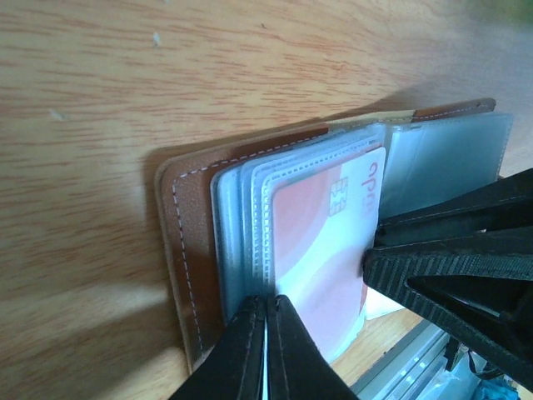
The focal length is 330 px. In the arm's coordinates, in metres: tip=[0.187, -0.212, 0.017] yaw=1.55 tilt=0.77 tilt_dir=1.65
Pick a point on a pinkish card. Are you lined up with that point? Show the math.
Pinkish card: at (325, 212)
Where the gripper would land if it went straight down: (241, 294)
Error right in the image ≈ 0.021 m
Error up in the image ≈ 0.027 m
Image right, in the arm's axes = (cos(yaw), sin(yaw)) = (cos(1.55), sin(1.55)) = (0.021, 1.000)
Image up, in the arm's axes = (-sin(yaw), cos(yaw)) = (-1.000, 0.021)
Move = error right * image right + error up * image up = 0.021 * (0.021, 1.000) + 0.027 * (-1.000, 0.021) = (-0.027, 0.022) m
Target = tip + move = (0.187, -0.212) + (-0.027, 0.022) = (0.160, -0.190) m
Length of the move = sqrt((-0.027)^2 + 0.022^2) = 0.035 m
Lined up (within 0.02 m)? 0.035 >= 0.02, so no
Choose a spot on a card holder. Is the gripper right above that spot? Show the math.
Card holder: at (184, 178)
Where the gripper would land if it went straight down: (241, 294)
Error right in the image ≈ -0.018 m
Error up in the image ≈ 0.044 m
Image right, in the arm's axes = (cos(yaw), sin(yaw)) = (cos(1.55), sin(1.55)) = (0.021, 1.000)
Image up, in the arm's axes = (-sin(yaw), cos(yaw)) = (-1.000, 0.021)
Move = error right * image right + error up * image up = -0.018 * (0.021, 1.000) + 0.044 * (-1.000, 0.021) = (-0.044, -0.017) m
Target = tip + move = (0.187, -0.212) + (-0.044, -0.017) = (0.143, -0.229) m
Length of the move = sqrt((-0.044)^2 + (-0.017)^2) = 0.047 m
Lined up (within 0.02 m)? 0.047 >= 0.02, so no
